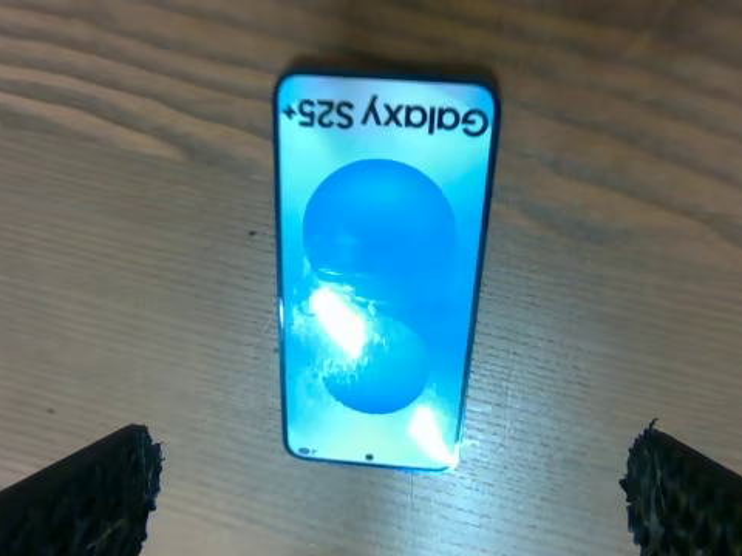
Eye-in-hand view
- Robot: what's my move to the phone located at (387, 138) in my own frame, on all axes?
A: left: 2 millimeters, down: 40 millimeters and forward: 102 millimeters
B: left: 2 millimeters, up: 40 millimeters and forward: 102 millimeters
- B
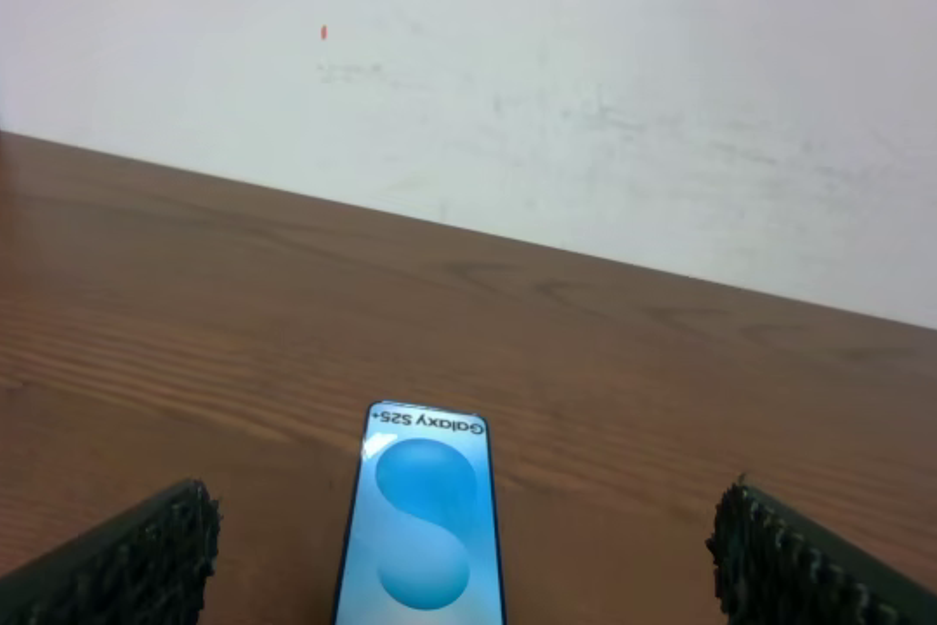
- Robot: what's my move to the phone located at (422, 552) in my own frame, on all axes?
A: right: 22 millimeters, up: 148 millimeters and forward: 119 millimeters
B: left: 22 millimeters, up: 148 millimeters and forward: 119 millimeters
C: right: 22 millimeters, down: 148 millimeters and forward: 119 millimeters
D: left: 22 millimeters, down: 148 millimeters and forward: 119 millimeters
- D
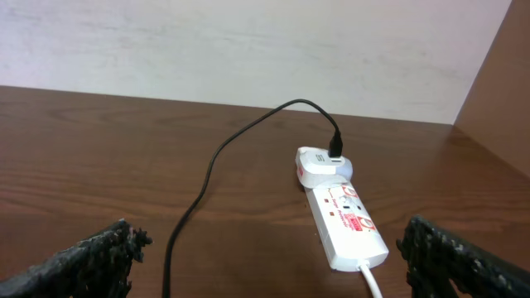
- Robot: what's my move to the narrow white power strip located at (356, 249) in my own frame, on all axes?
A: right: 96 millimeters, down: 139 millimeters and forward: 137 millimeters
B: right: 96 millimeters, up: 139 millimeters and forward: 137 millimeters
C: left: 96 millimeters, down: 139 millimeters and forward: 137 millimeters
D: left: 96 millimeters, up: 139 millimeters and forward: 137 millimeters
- A
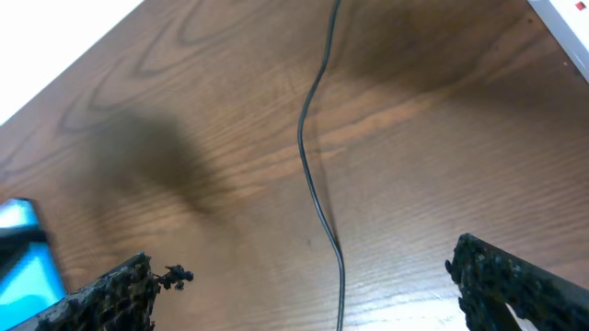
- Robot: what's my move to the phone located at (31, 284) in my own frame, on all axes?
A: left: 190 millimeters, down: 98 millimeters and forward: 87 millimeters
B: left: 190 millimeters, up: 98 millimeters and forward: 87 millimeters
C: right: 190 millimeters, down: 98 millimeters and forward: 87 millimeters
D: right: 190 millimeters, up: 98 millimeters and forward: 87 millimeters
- A
